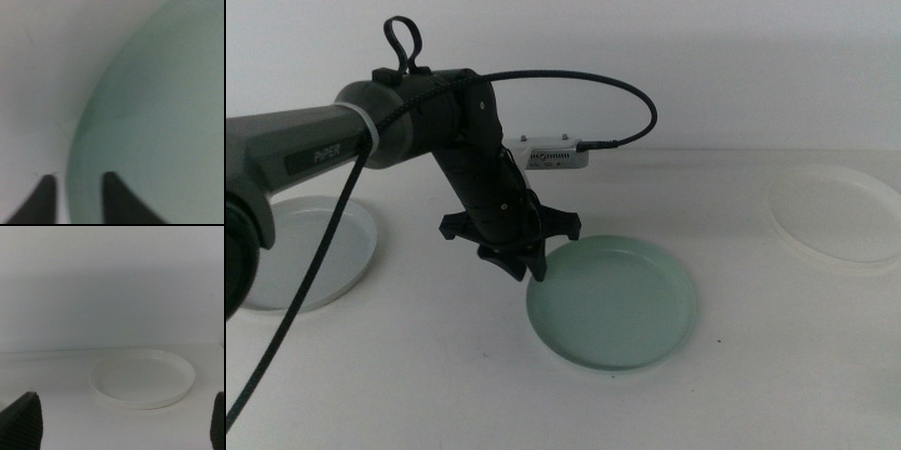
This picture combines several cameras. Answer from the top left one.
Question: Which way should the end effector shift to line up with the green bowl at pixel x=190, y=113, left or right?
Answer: right

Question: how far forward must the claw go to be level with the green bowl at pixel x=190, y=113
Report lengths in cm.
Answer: 5.2

